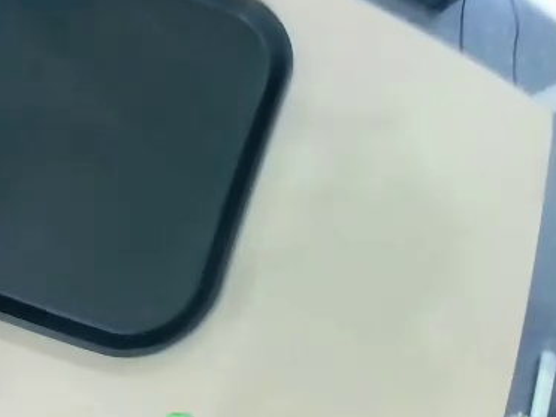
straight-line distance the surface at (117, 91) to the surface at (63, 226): 9.6 centimetres.
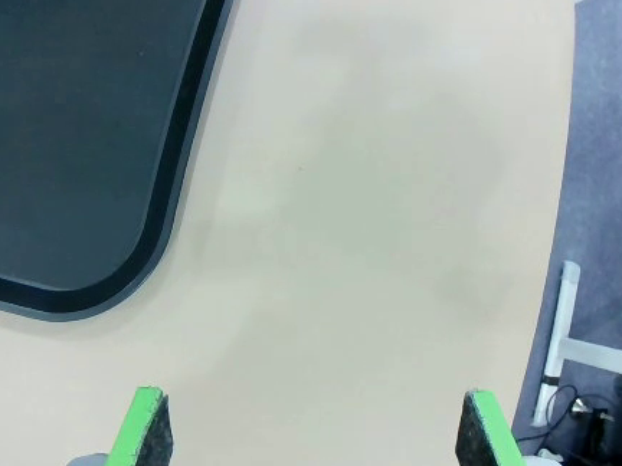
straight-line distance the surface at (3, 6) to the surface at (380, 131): 23.5 centimetres.
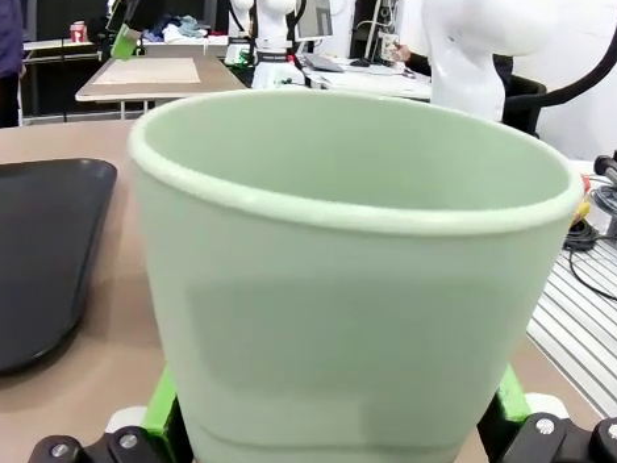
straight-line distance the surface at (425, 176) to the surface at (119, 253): 28.6 centimetres.
